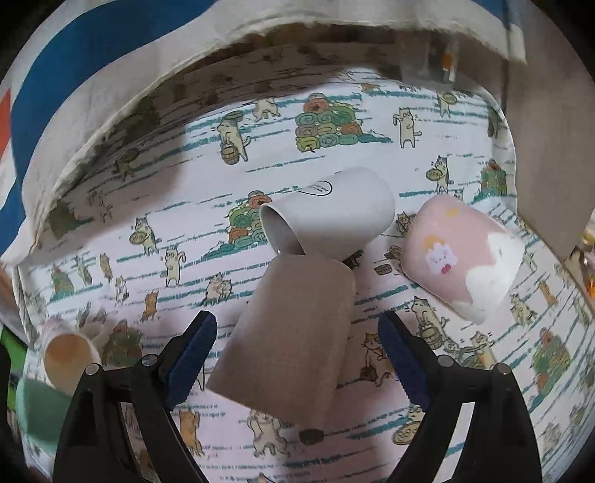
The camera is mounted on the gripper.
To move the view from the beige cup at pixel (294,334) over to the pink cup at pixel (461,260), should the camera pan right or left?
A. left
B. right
B
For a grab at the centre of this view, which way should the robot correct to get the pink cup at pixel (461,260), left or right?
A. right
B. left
A
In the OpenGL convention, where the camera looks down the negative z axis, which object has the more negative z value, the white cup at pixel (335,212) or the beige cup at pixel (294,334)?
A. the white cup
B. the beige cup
A
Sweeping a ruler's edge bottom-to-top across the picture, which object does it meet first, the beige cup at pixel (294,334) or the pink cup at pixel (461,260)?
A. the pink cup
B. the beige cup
B
